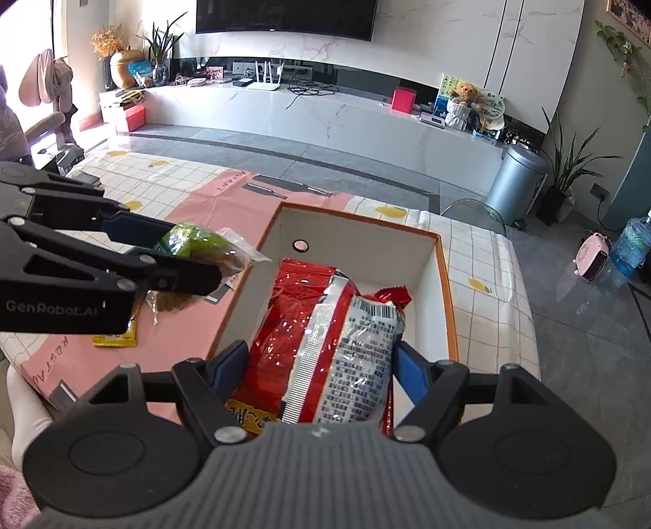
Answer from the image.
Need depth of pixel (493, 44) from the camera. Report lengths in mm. 1135mm
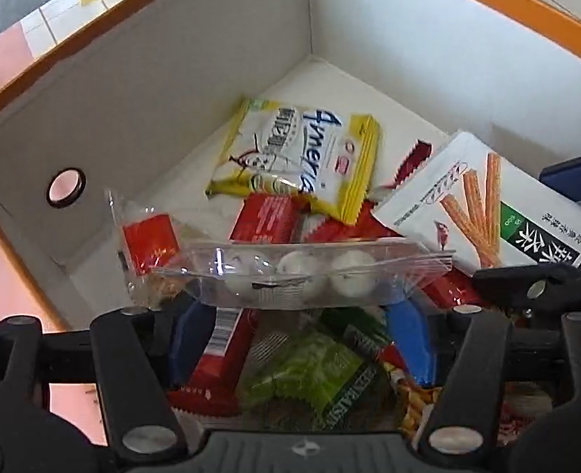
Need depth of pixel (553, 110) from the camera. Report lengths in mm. 221mm
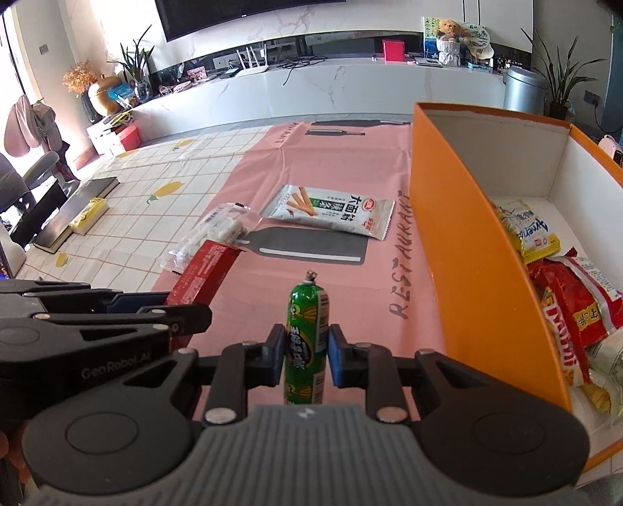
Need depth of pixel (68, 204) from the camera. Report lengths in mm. 456mm
